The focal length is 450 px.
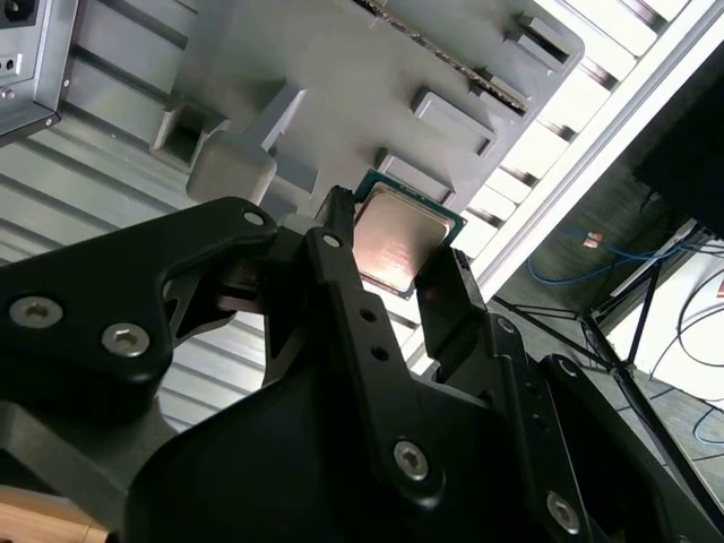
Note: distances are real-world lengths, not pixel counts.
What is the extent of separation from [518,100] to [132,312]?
0.871 feet

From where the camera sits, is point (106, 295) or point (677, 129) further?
point (677, 129)

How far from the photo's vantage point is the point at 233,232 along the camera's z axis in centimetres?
9.9

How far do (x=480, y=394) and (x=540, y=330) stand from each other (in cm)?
156.2

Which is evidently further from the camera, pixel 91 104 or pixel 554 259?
pixel 554 259

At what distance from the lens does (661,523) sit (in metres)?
0.077

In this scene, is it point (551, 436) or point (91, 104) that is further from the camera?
point (91, 104)

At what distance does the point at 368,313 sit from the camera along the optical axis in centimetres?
9.1

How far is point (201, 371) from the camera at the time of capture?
0.440m

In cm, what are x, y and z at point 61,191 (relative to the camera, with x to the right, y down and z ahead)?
(-23.0, -5.9, 34.0)

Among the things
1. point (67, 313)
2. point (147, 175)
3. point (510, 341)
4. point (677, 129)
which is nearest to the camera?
point (67, 313)

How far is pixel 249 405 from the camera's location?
6.8 centimetres

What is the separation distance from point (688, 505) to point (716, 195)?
3.720 feet

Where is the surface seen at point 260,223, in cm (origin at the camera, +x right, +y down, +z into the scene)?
(-2.4, -1.1, 10.8)

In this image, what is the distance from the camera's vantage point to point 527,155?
32.0cm

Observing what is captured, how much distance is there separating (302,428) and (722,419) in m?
2.261

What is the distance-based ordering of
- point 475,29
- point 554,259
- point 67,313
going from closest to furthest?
point 67,313 < point 475,29 < point 554,259

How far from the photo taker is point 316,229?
0.375ft

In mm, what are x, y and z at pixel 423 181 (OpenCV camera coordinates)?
(44, -62, 315)

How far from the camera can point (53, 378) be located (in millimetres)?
58

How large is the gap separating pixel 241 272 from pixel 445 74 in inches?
9.22

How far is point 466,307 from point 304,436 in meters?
0.072

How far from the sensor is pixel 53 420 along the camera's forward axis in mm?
60
